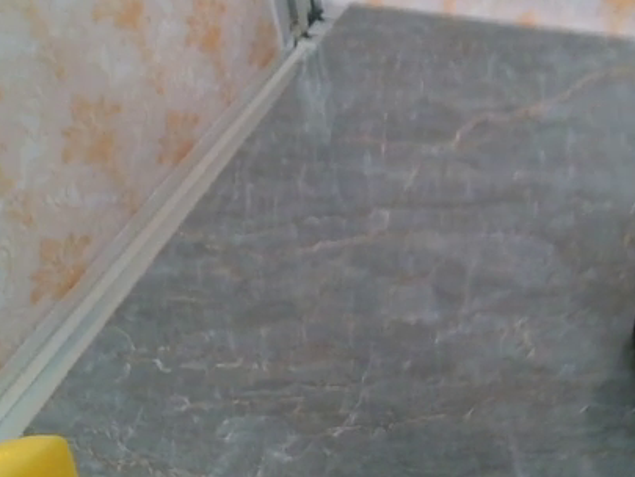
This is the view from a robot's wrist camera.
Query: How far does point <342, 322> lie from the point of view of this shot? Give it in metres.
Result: about 0.335 m
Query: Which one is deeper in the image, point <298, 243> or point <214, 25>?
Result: point <214, 25>
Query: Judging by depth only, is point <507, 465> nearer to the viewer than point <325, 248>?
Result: yep
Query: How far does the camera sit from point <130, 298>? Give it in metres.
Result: about 0.369 m
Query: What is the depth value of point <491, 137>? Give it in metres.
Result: about 0.415 m
